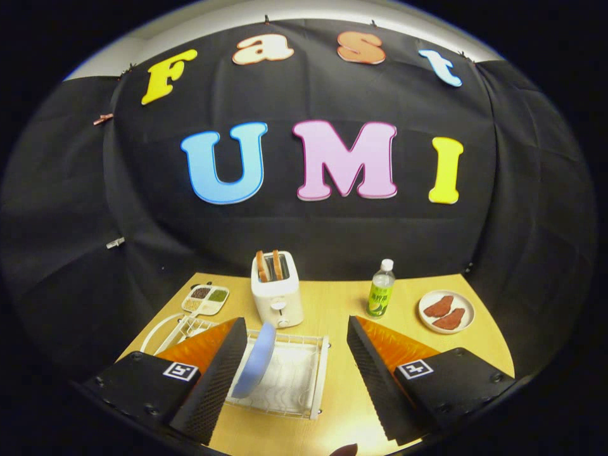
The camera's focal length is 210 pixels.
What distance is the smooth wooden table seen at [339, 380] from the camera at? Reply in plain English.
From the viewpoint of this photo, the smooth wooden table seen at [339, 380] is 33.5 centimetres away.
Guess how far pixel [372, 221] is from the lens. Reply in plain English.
Pixel [372, 221] has a depth from the camera of 70.4 centimetres.
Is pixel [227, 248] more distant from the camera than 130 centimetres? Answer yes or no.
no
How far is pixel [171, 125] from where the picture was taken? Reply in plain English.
Pixel [171, 125] lies at roughly 57.1 centimetres from the camera.
